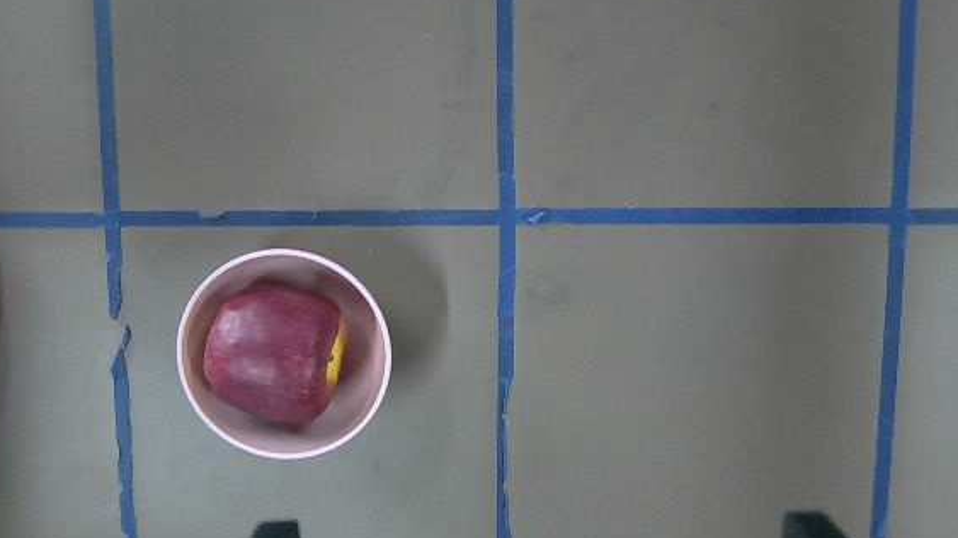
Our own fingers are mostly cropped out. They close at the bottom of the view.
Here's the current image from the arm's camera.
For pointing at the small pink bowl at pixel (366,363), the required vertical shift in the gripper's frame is down.
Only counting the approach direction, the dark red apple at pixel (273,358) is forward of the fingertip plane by 27 centimetres.
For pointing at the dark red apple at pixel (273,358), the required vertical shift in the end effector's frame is down.
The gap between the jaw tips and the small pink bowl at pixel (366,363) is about 33 centimetres.
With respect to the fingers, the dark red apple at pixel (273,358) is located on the left.
